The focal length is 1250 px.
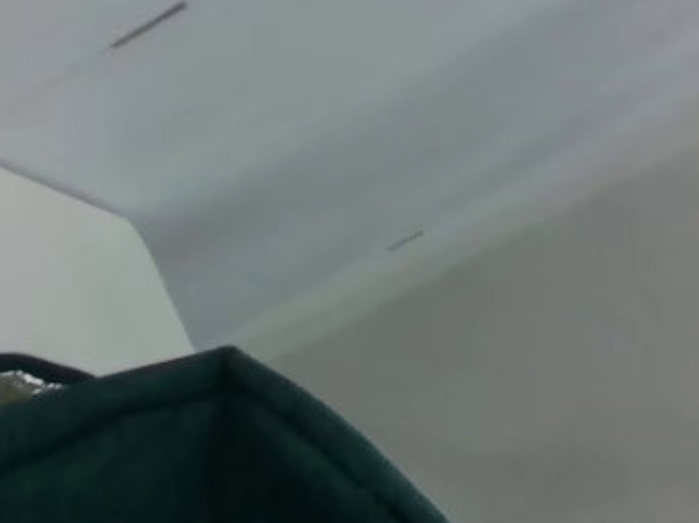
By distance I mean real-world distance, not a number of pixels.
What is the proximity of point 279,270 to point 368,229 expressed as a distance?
0.094 meters

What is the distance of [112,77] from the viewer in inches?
26.06

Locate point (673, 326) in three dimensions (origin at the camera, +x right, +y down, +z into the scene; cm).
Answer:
(39.1, 8.0, 154.9)

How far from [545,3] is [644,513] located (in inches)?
34.86

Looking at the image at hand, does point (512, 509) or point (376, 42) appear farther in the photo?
point (512, 509)

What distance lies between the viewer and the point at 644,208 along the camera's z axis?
5.083 feet

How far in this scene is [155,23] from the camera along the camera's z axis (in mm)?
629

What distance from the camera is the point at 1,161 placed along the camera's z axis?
69.6 centimetres

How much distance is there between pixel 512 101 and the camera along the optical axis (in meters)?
1.030

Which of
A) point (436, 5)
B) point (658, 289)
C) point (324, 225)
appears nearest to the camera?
point (436, 5)

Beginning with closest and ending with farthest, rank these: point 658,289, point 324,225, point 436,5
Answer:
point 436,5
point 324,225
point 658,289

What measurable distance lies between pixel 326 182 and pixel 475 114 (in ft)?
0.425

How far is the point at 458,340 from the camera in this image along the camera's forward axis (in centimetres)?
157.0

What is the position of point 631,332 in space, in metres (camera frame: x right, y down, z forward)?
(0.343, 0.088, 1.553)

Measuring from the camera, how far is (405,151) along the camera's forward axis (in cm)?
102.2

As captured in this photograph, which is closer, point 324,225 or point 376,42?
point 376,42

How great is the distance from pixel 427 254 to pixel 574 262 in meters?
0.222

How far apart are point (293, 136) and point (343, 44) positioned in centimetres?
12.7

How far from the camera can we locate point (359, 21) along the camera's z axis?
741 mm

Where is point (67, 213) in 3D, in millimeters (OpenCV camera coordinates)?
(-174, -30, 769)

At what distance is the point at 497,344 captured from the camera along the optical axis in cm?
156.6

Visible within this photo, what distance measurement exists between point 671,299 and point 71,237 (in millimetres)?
972
